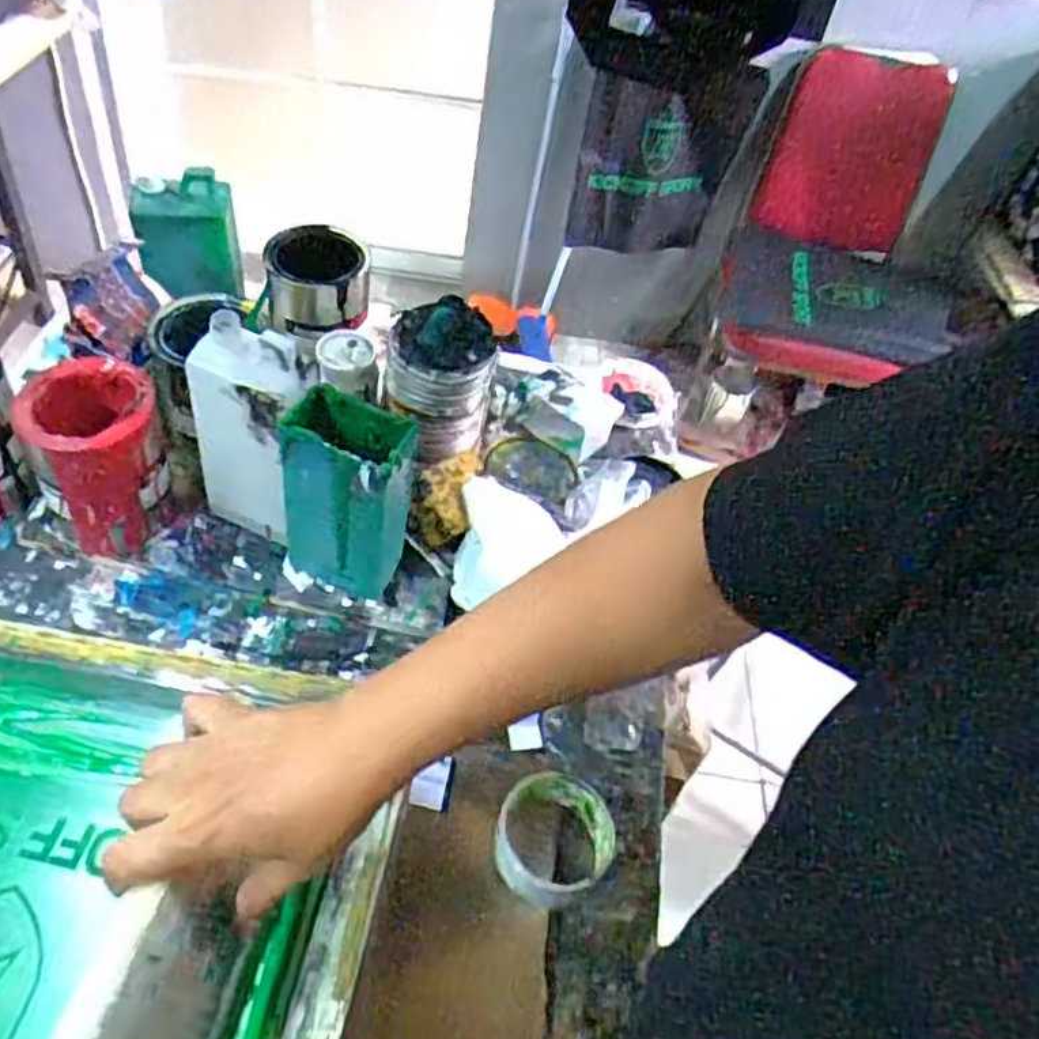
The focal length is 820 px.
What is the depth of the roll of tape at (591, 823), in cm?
61.8
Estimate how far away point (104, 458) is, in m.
0.680
